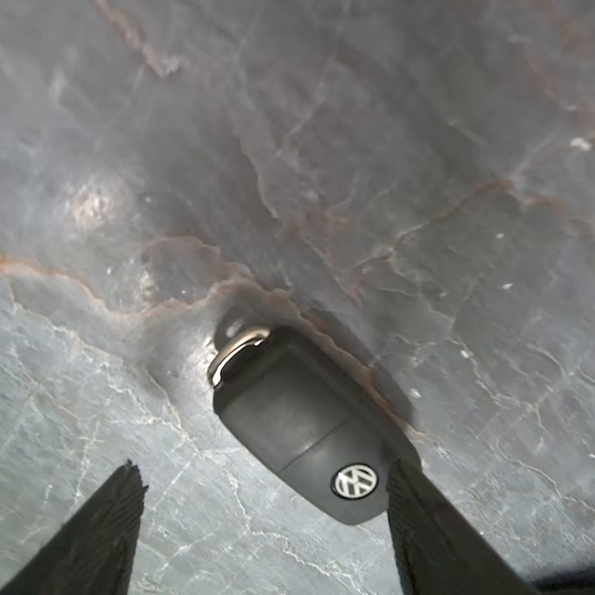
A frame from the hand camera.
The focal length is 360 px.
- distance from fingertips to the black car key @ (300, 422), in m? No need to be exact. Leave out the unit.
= 0.02
